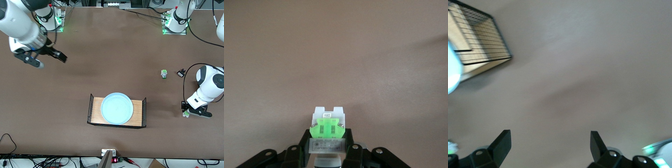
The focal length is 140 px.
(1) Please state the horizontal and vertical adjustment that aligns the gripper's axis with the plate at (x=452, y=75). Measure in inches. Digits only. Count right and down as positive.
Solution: [-11.2, -2.4]
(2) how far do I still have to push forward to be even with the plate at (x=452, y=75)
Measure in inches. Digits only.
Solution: 8.4
